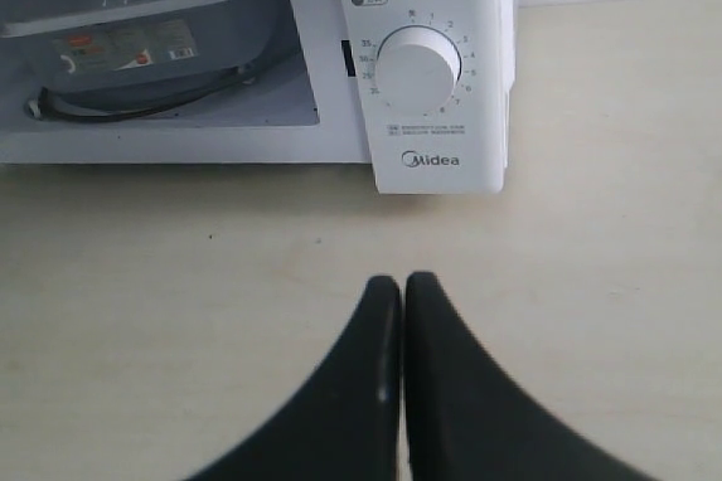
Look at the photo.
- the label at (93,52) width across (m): 0.032
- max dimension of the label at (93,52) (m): 0.107
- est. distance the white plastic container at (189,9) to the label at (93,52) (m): 0.090
